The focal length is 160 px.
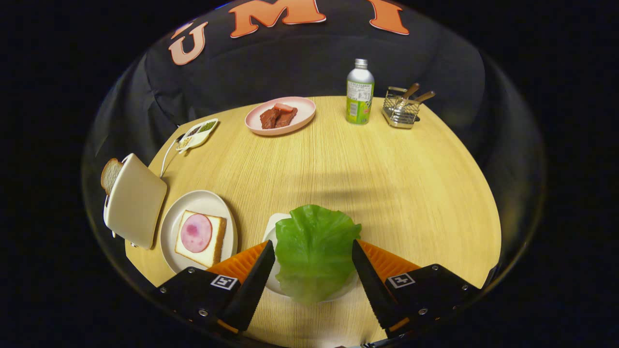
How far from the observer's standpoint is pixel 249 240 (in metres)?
0.218

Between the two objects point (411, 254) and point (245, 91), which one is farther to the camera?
point (245, 91)

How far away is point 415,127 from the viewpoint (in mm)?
351

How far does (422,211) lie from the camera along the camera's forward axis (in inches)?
8.63

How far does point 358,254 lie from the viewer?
12.5 cm

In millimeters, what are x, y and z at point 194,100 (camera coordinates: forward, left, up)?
(599, 693, 532)

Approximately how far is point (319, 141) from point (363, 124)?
0.433 feet

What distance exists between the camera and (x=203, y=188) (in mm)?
290

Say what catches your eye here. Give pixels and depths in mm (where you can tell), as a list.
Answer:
- ham-topped bread (200, 238): 196 mm
- lettuce leaf (314, 249)

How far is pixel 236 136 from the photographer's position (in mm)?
396

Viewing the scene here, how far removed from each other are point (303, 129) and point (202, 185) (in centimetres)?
28.6

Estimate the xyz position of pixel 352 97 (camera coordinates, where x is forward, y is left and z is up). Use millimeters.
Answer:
(308, -88, 217)

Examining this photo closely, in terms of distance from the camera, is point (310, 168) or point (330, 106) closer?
point (310, 168)

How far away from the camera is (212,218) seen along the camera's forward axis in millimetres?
221

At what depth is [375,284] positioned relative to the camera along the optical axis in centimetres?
7.1

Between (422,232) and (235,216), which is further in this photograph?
(235,216)

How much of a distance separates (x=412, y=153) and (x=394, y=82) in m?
0.414

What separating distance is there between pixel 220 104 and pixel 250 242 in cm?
80.5
